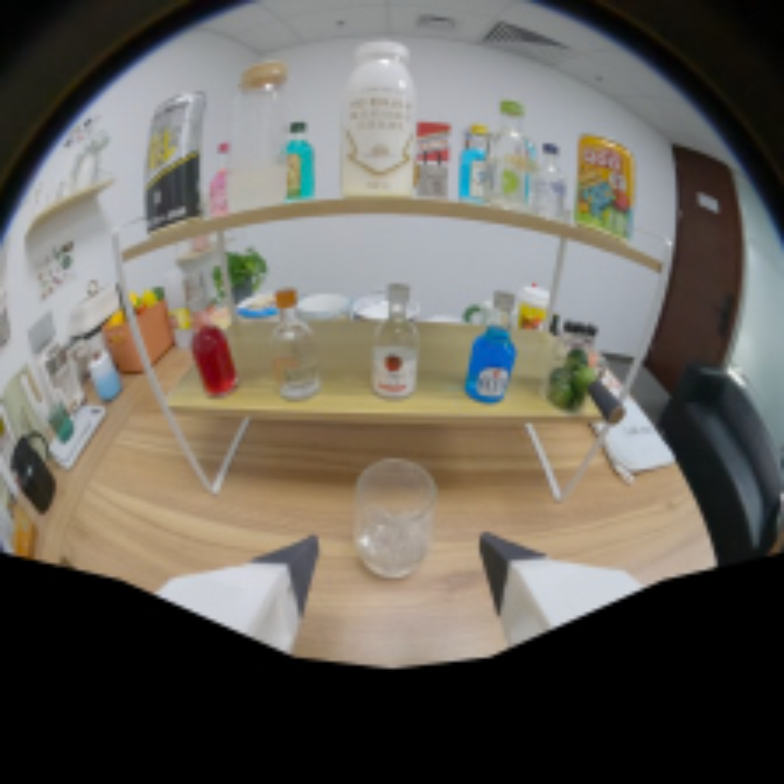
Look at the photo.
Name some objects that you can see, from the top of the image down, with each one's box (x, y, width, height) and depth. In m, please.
- clear glass bottle: [490, 102, 38, 108], 0.147 m
- blue liquid bottle: [287, 122, 28, 78], 0.235 m
- clear glass bottle: [532, 144, 35, 76], 0.234 m
- two-tier wooden shelf: [116, 200, 556, 300], 0.350 m
- clear glass bottle: [371, 284, 49, 115], 0.240 m
- clear glass bottle: [273, 287, 45, 112], 0.249 m
- blue liquid bottle: [466, 290, 52, 112], 0.246 m
- red liquid bottle: [192, 308, 46, 88], 0.240 m
- jar with green limes: [542, 322, 56, 91], 0.248 m
- clear drinking glass: [354, 458, 84, 120], 0.213 m

